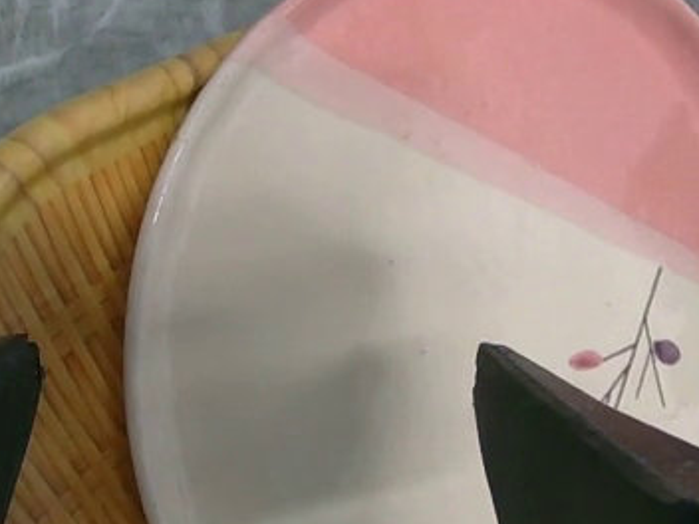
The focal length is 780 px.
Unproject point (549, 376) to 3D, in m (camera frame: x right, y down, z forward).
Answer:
(0.031, 0.018, 0.123)

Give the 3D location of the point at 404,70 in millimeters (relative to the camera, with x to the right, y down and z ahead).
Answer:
(13, -46, 189)

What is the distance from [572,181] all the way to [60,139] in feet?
0.476

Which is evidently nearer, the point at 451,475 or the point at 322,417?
the point at 322,417

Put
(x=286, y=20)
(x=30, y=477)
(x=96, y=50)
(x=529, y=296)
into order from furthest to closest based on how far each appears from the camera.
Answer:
(x=529, y=296)
(x=96, y=50)
(x=286, y=20)
(x=30, y=477)

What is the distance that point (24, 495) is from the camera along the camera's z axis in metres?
0.140

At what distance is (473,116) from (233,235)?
0.247 ft

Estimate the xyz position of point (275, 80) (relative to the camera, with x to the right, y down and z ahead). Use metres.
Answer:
(-0.017, -0.040, 0.170)

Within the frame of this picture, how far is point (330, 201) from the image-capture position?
0.181 metres

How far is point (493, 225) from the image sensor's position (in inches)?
8.37

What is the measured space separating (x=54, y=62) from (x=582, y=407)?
15.0 centimetres

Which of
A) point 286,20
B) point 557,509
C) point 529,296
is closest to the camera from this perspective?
point 557,509

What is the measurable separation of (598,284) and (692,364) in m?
0.045

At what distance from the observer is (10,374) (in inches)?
5.15

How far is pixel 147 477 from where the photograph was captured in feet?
0.506

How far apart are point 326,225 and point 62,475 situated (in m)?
0.079

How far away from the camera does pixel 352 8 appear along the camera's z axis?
17.9 centimetres

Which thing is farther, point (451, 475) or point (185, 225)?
point (451, 475)

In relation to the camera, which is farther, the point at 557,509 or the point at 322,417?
the point at 322,417

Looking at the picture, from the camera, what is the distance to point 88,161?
0.153 meters

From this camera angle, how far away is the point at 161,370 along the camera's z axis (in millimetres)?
157

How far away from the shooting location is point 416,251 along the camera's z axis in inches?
7.77

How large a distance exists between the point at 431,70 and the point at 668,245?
102 millimetres
